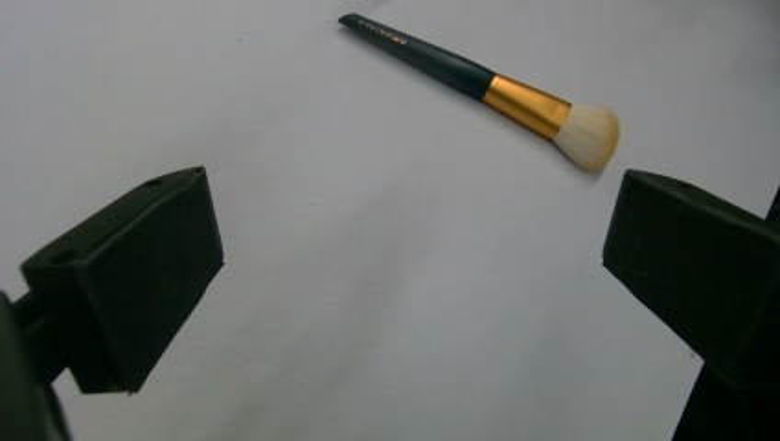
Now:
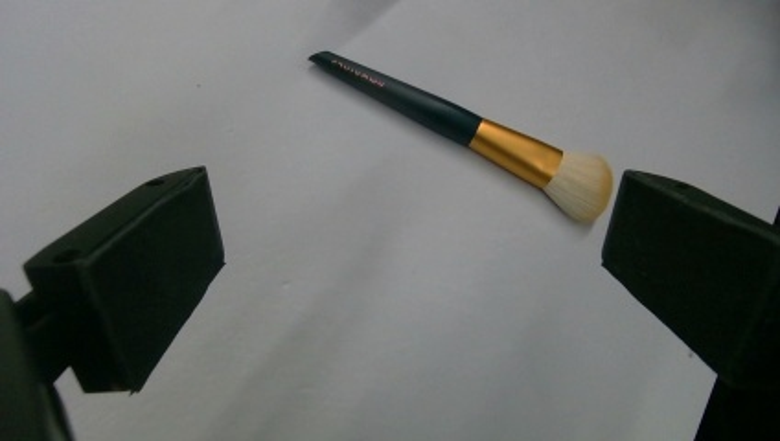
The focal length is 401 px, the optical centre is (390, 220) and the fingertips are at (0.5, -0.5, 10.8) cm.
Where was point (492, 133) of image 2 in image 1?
[504, 86]
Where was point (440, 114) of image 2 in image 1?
[458, 71]
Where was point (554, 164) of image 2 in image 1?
[563, 115]
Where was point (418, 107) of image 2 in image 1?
[437, 64]
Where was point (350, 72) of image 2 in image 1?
[375, 32]
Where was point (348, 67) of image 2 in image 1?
[374, 27]
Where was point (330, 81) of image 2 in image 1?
[357, 43]
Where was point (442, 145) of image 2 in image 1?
[460, 102]
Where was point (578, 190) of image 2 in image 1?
[585, 137]
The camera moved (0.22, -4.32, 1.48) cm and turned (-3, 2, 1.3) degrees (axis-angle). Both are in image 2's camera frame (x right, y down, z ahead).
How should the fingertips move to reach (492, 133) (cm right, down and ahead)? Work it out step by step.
In image 1: (504, 86)
Lens distortion: small
Corrected for the turn = (504, 86) rotated by (3, -2, -1.3) degrees = (488, 61)
Parallax in y = 61 − 133 = -72 px
Pixels from centre = 61 − 220 = -159 px
Depth = (focal length × move down − pixels from centre × move ahead) ÷ parallax = (401 × (-4.32) − (-159) × 1.48) ÷ (-72) = (-1732.32 − (-235.32)) ÷ (-72) = -1497 ÷ (-72) = 20.8 cm
Right of the camera = (x − centre x) × depth ÷ focal length = (492 − 390) × 20.8 ÷ 401 = 5.3 cm
Down from the camera = (y − centre y) × depth ÷ focal length = (133 − 220) × 20.8 ÷ 401 = -4.5 cm
Offset = (right, down, depth) − fingertips = (5.3, -4.5, 20.8) − (0.5, -0.5, 10.8) = (4.8, -4.0, 10.0) cm
Between the fingers? no
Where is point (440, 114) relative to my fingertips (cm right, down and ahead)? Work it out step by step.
In image 1: (458, 71)
Lens distortion: small
Corrected for the turn = (458, 71) rotated by (3, -2, -1.3) degrees = (441, 46)
Parallax in y = 46 − 114 = -68 px
Pixels from centre = 46 − 220 = -174 px
Depth = (focal length × move down − pixels from centre × move ahead) ÷ parallax = (401 × (-4.32) − (-174) × 1.48) ÷ (-68) = (-1732.32 − (-257.52)) ÷ (-68) = -1474.8 ÷ (-68) = 21.7 cm
Right of the camera = (x − centre x) × depth ÷ focal length = (440 − 390) × 21.7 ÷ 401 = 2.7 cm
Down from the camera = (y − centre y) × depth ÷ focal length = (114 − 220) × 21.7 ÷ 401 = -5.7 cm
Offset = (right, down, depth) − fingertips = (2.7, -5.7, 21.7) − (0.5, -0.5, 10.8) = (2.2, -5.2, 10.9) cm
Between the fingers? no
